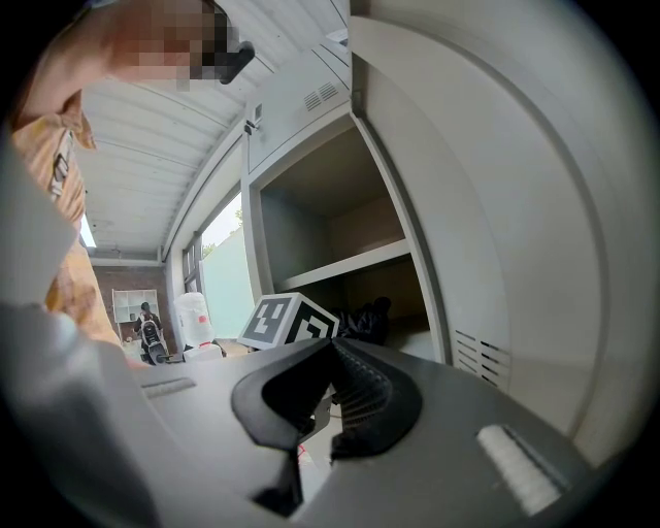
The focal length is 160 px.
Looking at this photo, would you say the spot at column 266, row 236 is nearer to the camera than the spot at column 316, row 139? Nope
What's the depth to the spot at column 451, row 309? Measure in cm. Tell me briefly. About 11.8 cm from the camera.
How far off is the spot at column 226, row 274 from whoever took this picture? Measure in cm. Answer in a sentence. I'd say 163.8 cm.
